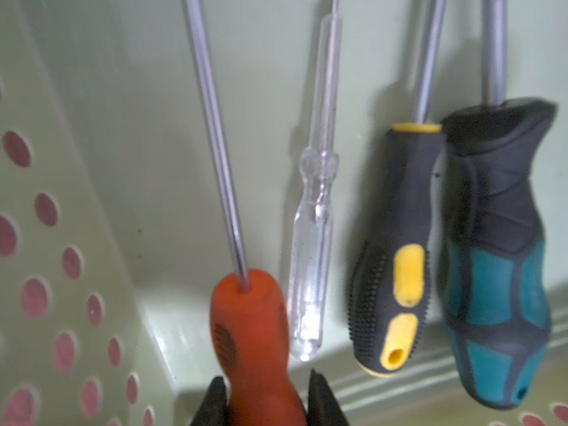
How far away does the black-and-yellow screwdriver located at (391, 239) sit from the point where this was shot? ~4.1 inches
Please estimate how far the black-and-yellow screwdriver located at (391, 239) lies from point (397, 18). ~2.6 inches
Looking at this photo, what's the depth of point (413, 314)? ~4.3 inches
